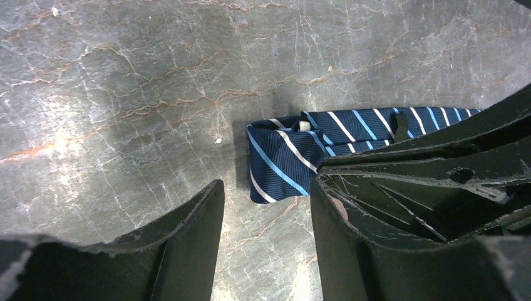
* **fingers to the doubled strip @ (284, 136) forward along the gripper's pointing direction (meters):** 0.035
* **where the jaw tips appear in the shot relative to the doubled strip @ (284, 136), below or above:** below
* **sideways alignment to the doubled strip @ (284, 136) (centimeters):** right 1.1
